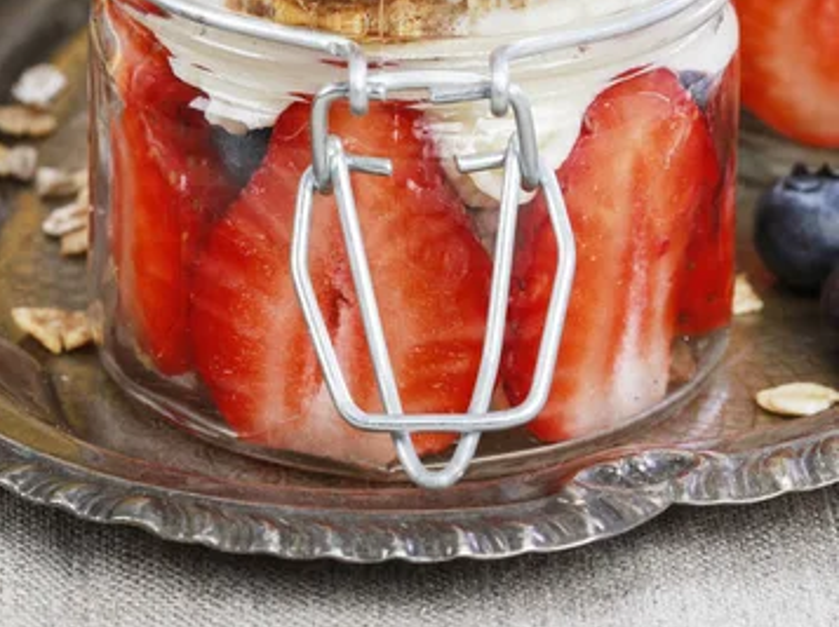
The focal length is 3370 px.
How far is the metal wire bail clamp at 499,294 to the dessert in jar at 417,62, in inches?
roughly 1.2 in

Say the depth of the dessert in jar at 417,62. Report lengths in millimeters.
roughly 412 mm

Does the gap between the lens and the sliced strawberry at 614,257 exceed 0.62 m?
no

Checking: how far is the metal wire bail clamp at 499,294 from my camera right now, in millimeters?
roughly 411 mm

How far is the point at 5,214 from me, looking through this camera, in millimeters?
roughly 502 mm

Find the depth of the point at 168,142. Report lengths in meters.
roughly 0.435 m

